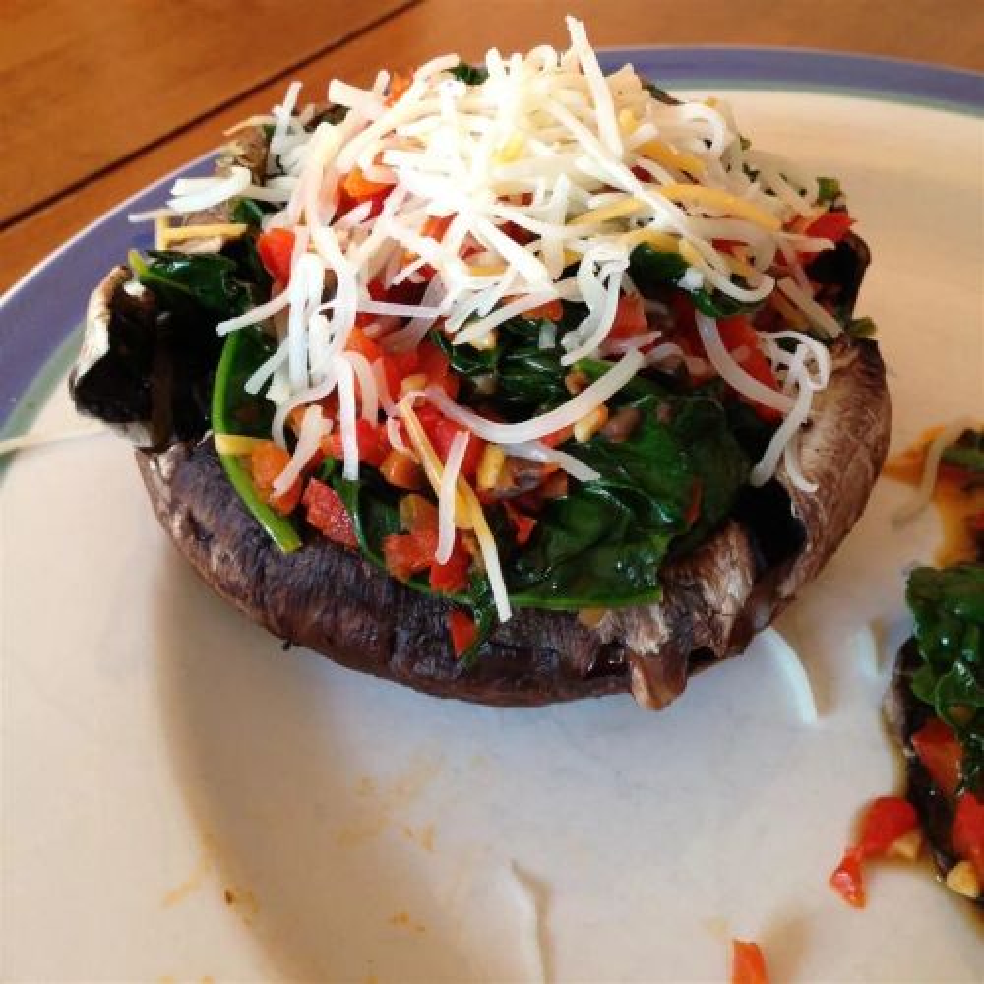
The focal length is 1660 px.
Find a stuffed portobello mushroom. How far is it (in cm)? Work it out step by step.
Location: (502, 380)
Edge pixels: (89, 345), (886, 410)
Apparent size = sqrt((886 - 89)^2 + (410 - 345)^2) = 800 px
True size: about 10.0 cm
Depth = focal length * true size / apparent size = 1660 * 10.0 / 800 = 20.8 cm
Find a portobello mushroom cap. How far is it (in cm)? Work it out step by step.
Location: (418, 622)
Edge pixels: (81, 410), (813, 575)
Apparent size = sqrt((813 - 81)^2 + (575 - 410)^2) = 750 px
True size: about 9.5 cm
Depth = focal length * true size / apparent size = 1660 * 9.5 / 750 = 21.0 cm
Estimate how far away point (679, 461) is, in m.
0.202
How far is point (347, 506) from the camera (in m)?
0.204
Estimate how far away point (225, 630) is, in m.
0.228
